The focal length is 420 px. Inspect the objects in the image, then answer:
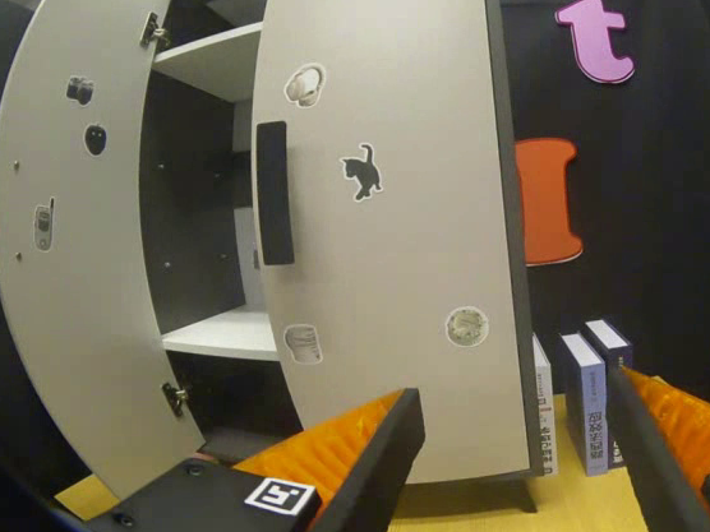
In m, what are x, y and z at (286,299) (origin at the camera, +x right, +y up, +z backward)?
(-0.076, -0.041, -0.443)

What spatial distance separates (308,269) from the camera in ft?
1.41

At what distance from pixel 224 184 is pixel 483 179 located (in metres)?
0.58

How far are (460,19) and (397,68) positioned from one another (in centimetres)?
9.6

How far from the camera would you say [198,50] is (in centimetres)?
49.6

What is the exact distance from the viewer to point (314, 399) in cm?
45.9

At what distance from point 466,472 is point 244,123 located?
2.635ft

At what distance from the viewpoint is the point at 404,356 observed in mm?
424

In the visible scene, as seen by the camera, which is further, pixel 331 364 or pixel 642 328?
pixel 642 328

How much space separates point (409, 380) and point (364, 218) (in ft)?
0.66

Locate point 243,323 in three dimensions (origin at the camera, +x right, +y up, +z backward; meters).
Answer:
(-0.203, -0.116, -0.702)

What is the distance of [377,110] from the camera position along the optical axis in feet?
1.28

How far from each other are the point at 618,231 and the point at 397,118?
73.1cm

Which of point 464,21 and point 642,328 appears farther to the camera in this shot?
point 642,328

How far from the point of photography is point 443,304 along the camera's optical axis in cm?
40.4

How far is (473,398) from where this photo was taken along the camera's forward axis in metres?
0.42

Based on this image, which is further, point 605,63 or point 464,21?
point 605,63

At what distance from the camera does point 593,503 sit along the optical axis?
1.616 feet

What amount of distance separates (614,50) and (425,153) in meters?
0.84

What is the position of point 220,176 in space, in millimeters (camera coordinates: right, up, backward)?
(-281, 185, -775)

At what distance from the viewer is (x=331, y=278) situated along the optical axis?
42.7cm
